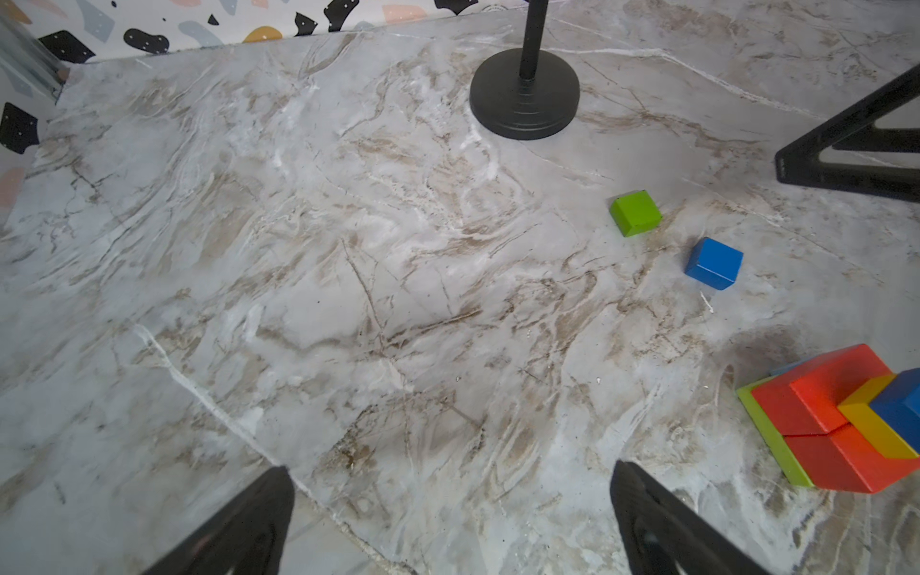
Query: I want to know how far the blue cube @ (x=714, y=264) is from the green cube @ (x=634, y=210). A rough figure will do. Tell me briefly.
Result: They're about 3 in apart.
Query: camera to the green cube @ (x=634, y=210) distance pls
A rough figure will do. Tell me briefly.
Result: The depth is 11 in.
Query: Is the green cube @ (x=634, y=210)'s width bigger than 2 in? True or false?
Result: false
